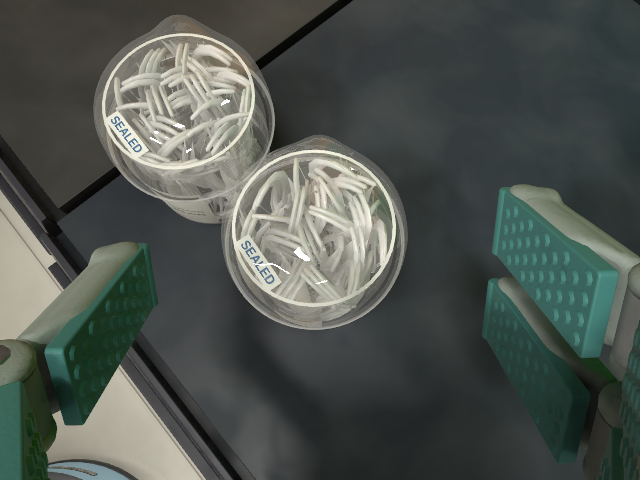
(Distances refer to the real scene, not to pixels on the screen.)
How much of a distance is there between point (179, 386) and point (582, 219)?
8.22 inches

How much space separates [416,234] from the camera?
0.267m

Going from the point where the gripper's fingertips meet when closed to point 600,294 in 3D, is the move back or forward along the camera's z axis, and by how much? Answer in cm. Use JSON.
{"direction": "back", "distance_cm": 4.1}

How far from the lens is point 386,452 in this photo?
0.239 metres

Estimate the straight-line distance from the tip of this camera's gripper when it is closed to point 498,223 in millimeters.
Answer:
48

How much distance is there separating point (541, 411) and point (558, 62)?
0.244m

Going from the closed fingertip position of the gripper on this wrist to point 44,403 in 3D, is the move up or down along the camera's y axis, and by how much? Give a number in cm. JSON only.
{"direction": "down", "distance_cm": 1.8}

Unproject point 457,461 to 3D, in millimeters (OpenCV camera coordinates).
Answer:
(63, 102, 238)

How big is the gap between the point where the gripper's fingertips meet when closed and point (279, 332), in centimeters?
13.0

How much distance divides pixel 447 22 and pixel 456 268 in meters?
0.146

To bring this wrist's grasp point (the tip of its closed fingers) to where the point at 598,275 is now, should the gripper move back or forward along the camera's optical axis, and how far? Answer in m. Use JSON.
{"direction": "back", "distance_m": 0.042}

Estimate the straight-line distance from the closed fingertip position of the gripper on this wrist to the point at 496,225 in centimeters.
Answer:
4.7

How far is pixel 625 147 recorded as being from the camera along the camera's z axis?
279 millimetres

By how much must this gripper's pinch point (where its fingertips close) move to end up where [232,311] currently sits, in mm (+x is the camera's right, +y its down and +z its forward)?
(-44, 23, 127)

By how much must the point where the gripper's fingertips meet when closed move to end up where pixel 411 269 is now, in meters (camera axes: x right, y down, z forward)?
(0.046, 0.003, 0.132)

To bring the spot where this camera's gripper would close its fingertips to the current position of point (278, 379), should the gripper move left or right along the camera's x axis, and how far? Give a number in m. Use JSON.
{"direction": "left", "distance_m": 0.020}

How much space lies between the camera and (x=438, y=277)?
0.855ft

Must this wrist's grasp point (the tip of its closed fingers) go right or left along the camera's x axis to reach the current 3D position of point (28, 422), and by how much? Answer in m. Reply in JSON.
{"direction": "left", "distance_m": 0.045}

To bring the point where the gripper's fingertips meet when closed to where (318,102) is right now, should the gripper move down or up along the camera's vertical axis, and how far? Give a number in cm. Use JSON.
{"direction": "up", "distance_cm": 8.8}

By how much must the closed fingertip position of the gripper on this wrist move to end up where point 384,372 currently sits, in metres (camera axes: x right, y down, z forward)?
(0.030, 0.051, 0.118)
